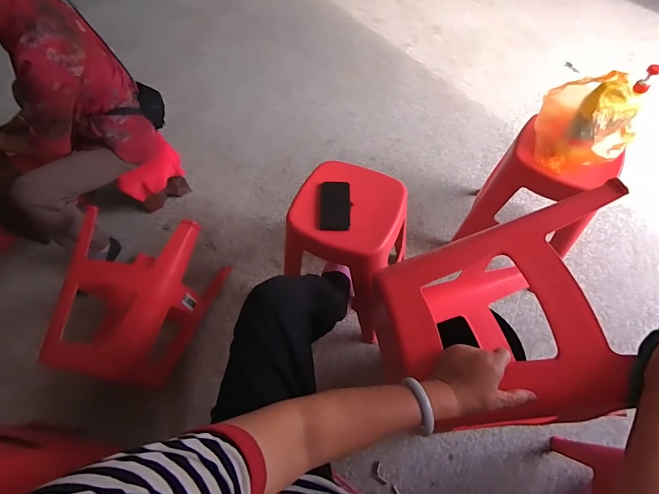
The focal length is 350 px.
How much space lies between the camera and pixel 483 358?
19.67 inches

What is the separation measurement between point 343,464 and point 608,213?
1447mm

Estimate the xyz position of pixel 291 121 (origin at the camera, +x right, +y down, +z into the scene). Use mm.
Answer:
(-193, -644, 1803)

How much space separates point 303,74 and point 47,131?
1.326 metres

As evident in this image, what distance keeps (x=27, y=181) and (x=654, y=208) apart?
245.3cm

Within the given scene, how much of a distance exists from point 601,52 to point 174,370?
2677 millimetres

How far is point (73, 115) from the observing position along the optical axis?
1.100 metres

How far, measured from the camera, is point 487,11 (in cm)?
224.1

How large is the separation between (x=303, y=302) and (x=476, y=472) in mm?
801

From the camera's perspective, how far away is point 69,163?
1168 mm

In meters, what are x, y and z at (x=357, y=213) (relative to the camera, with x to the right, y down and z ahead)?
(0.075, -0.090, 0.929)

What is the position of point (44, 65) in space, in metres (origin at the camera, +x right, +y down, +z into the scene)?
(-0.778, -0.497, 0.961)

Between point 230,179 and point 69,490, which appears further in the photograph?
point 230,179

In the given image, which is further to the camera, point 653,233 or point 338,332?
point 653,233

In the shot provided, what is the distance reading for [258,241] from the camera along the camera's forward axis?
1.457 meters

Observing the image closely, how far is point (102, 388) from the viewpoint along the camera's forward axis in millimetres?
1129

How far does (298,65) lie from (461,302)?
1745mm

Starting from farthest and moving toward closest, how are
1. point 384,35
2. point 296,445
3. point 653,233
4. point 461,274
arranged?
point 384,35 → point 653,233 → point 461,274 → point 296,445

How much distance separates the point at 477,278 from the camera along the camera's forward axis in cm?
86.8

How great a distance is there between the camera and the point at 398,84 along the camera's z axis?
189.6cm

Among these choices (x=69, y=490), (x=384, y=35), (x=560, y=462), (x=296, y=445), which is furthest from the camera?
(x=384, y=35)

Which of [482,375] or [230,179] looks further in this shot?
[230,179]

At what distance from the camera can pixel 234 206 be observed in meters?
1.568
